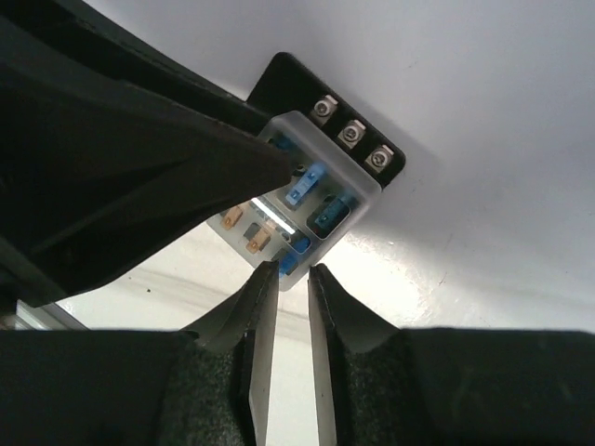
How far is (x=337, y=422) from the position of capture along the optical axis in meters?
0.068

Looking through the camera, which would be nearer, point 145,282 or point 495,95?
point 495,95

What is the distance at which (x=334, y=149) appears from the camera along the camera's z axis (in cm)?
14.7

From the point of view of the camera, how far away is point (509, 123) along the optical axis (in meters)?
0.135

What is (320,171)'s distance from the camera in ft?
0.462

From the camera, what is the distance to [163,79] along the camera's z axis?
0.112m

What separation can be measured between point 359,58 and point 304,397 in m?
0.189

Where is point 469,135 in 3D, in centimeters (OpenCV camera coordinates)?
(6.6, -3.5, 14.1)

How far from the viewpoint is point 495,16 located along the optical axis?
0.125 meters

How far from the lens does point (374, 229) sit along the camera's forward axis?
0.167 meters

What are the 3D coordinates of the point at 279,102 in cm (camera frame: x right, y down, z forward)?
(-0.9, -5.3, 15.8)

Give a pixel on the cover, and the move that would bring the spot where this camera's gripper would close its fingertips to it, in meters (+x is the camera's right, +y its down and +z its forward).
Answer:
(364, 184), offset (0.031, -0.034, -0.006)

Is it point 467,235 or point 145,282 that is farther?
point 145,282

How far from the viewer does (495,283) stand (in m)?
0.158

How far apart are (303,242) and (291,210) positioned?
1.4 centimetres

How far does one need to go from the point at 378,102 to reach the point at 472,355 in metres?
0.131

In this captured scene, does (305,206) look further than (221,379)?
Yes

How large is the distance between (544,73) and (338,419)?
0.133 meters
